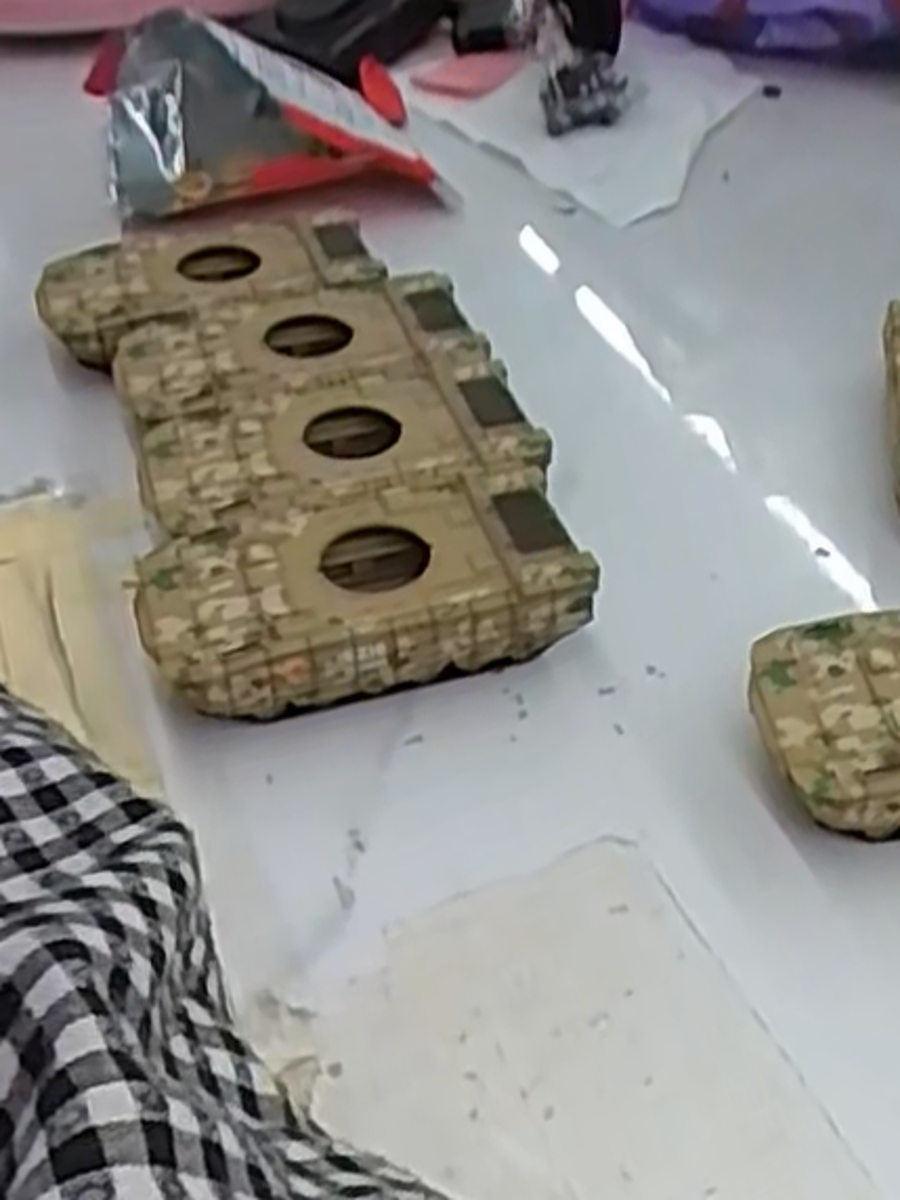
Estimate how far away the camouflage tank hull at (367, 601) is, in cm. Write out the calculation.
Edge pixels: (145, 653), (590, 553)
Actual span ≈ 10.5 cm
Span in pixels = √((590 − 145)² + (653 − 553)²) = 456 px
Focal length ≈ 1370 px
Depth = focal length × actual span ÷ span in pixels = 1370 × 10.5 ÷ 456 = 31.5 cm
